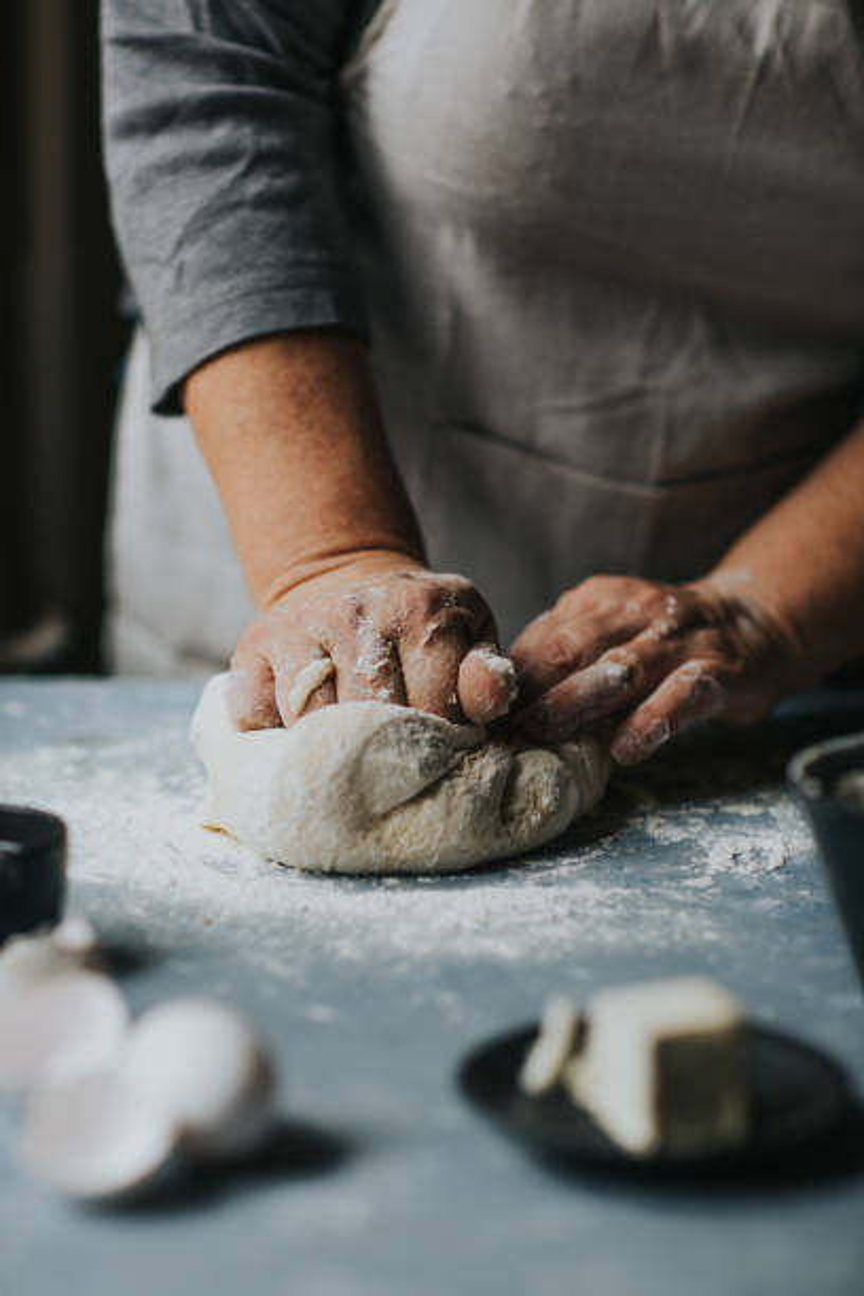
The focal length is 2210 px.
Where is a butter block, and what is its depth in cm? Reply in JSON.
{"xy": [663, 1068], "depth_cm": 79.4}
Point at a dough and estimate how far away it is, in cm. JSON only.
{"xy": [388, 790], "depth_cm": 118.3}
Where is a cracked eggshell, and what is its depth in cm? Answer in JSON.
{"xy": [204, 1074], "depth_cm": 80.2}
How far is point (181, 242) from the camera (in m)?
1.387
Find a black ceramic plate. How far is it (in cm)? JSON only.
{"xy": [581, 1140], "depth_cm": 80.1}
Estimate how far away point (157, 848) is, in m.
1.211
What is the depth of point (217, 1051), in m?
0.807
